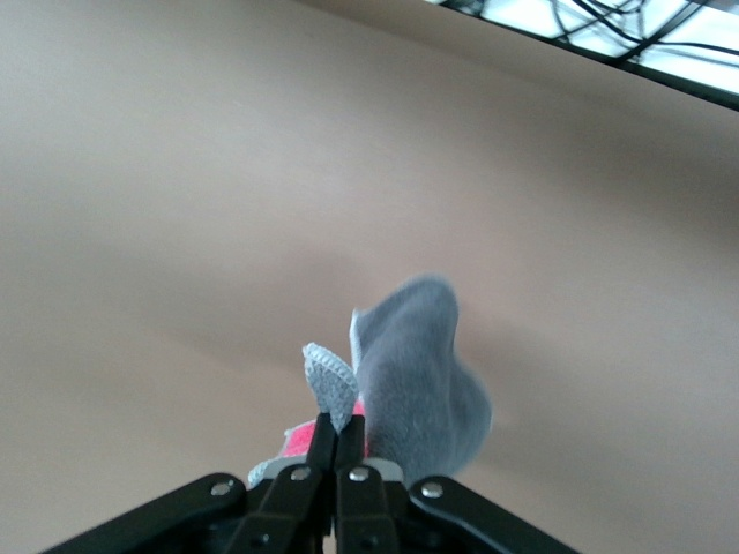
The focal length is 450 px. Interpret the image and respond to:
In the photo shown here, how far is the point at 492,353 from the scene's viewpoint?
1.465ft

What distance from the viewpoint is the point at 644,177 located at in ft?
1.37

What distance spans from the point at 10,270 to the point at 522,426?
1.962 ft

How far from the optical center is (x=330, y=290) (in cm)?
46.5

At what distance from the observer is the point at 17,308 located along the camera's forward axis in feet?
1.70

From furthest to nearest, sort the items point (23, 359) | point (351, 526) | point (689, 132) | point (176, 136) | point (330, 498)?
point (23, 359) > point (176, 136) > point (689, 132) > point (330, 498) > point (351, 526)

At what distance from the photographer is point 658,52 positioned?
16.10 inches

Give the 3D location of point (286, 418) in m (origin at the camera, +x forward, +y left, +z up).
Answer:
(0.479, 0.092, -0.150)

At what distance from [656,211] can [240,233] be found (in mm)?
412

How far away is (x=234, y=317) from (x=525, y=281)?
0.30 m

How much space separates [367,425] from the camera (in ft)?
0.54

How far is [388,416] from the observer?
6.56 inches

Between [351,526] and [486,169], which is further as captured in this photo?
[486,169]

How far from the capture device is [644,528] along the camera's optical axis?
17.06 inches

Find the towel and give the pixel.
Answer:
[410,374]

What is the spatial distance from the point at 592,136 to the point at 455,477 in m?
0.36

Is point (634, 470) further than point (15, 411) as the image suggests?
No

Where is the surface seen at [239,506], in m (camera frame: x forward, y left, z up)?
(0.108, 0.032, -0.055)
